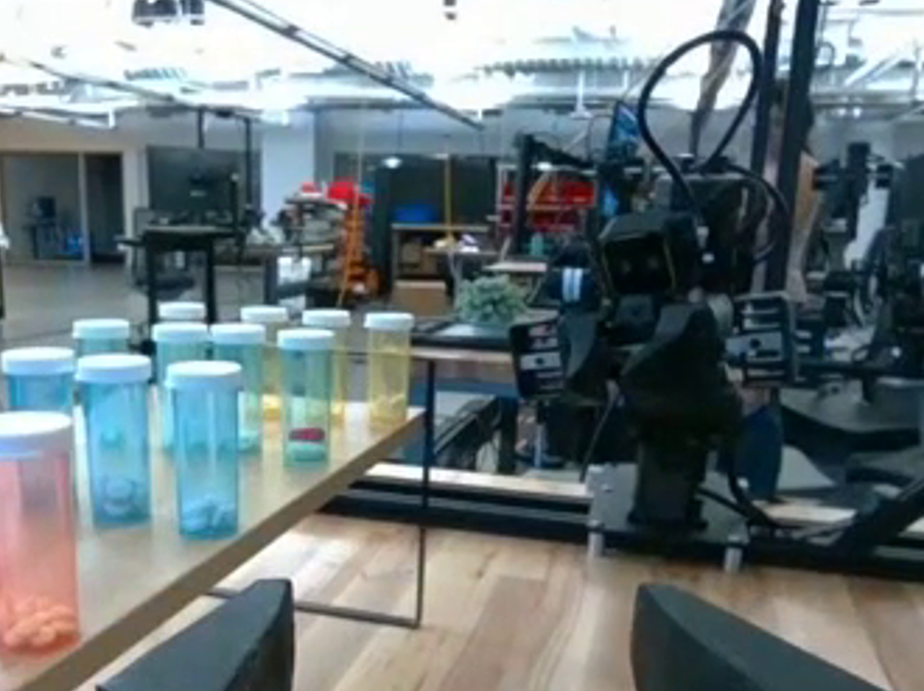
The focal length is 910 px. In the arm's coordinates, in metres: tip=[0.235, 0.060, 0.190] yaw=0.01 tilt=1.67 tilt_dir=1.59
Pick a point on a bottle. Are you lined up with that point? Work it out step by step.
Bottle: pixel (15, 443)
Spot straight below the gripper: below the picture
Gap right in the picture ≈ -0.111 m
Gap up in the picture ≈ 0.127 m
Picture right, in the arm's axes = (cos(yaw), sin(yaw)) = (cos(0.01), sin(0.01)) = (1.000, 0.010)
Picture up, in the arm's axes = (-sin(yaw), cos(yaw)) = (-0.010, 1.000)
Move = gap right × picture right + gap up × picture up = -0.111 × (1.000, 0.010) + 0.127 × (-0.010, 1.000) = (-0.112, 0.126) m
Goal = tip + move = (0.235, 0.060) + (-0.112, 0.126) = (0.123, 0.186) m
Distance to move = √((-0.112)² + 0.126²) = 0.169 m
Lined up (within 0.02 m)? 0.169 ≥ 0.02, so no
